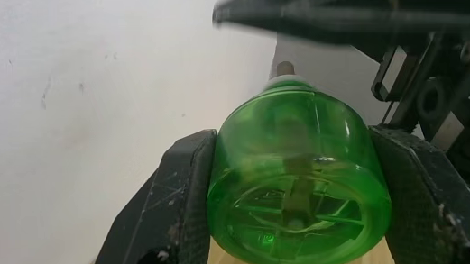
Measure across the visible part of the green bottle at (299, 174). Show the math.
Real size: about 3.9 cm
Opposite edges: (214, 161), (386, 189)
Size in pixels = sqrt((386 - 214)^2 + (189 - 161)^2) = 174 px
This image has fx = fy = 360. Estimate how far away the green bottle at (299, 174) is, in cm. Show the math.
Distance from the camera = focal length * real size / size in pixels = 360 * 3.9 / 174 = 8.1 cm
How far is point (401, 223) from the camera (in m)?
0.08
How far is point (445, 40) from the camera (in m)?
0.10
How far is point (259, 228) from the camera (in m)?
0.08
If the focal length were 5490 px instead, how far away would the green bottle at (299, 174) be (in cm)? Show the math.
Distance from the camera = focal length * real size / size in pixels = 5490 * 3.9 / 174 = 123.1 cm
